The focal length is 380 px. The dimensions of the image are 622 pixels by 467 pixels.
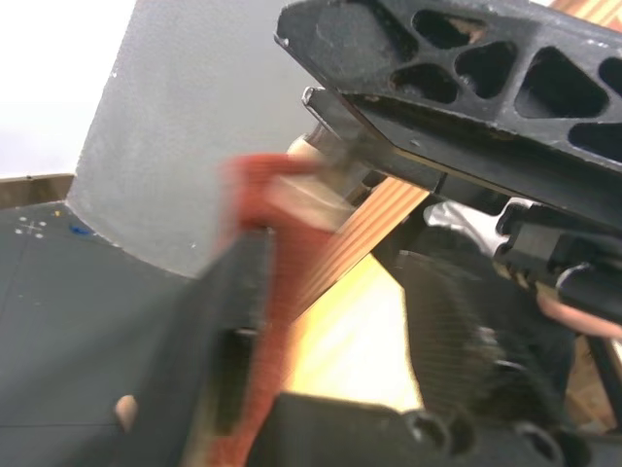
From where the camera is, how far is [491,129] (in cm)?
6.2

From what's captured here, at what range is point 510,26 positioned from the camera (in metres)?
0.06

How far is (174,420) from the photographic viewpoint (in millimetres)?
51

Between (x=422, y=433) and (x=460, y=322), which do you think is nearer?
(x=422, y=433)

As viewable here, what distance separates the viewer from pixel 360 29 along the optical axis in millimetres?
67

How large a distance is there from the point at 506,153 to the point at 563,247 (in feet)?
0.14

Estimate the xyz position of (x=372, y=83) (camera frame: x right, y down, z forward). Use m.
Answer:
(0.011, -0.027, 0.067)

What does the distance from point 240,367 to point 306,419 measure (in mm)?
20

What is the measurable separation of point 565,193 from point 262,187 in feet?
0.23

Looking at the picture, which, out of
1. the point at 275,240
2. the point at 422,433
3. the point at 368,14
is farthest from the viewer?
the point at 275,240

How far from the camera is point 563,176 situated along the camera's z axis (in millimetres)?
65

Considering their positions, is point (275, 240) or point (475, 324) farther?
point (275, 240)

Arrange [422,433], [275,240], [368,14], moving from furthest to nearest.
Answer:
[275,240] > [368,14] > [422,433]

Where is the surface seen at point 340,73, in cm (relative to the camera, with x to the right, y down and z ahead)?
(0.5, -3.0, 6.9)

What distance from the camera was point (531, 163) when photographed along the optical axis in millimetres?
64

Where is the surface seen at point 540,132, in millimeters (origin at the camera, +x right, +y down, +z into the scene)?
(37, -17, 61)

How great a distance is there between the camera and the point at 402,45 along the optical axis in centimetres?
6.5

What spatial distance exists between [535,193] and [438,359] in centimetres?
3.6

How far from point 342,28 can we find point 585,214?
2.18 inches

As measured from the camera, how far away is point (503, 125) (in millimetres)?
60

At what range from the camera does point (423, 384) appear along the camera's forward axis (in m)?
0.08

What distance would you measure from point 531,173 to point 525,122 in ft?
0.03
